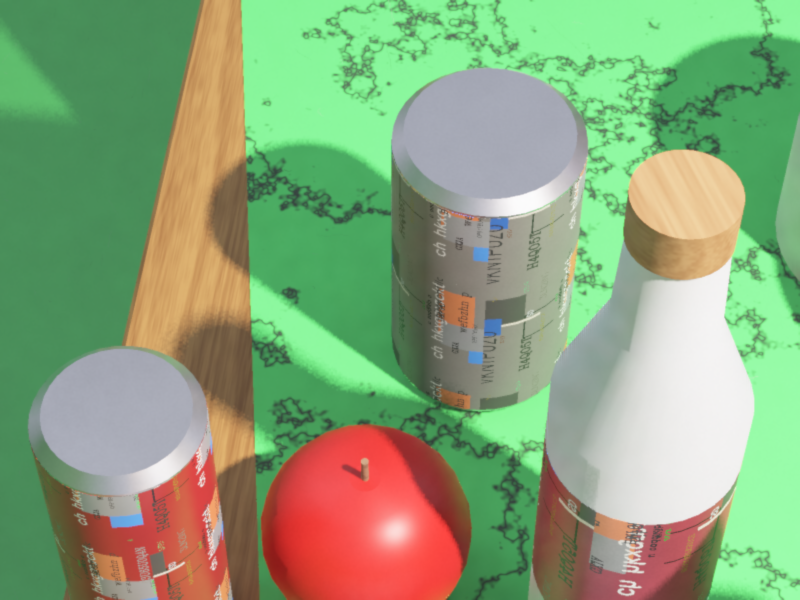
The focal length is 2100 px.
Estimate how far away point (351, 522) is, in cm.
67.6
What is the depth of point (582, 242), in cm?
82.5
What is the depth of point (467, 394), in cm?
76.5
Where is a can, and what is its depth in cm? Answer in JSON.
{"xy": [484, 235], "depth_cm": 68.9}
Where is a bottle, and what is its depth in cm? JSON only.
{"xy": [649, 403], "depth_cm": 58.2}
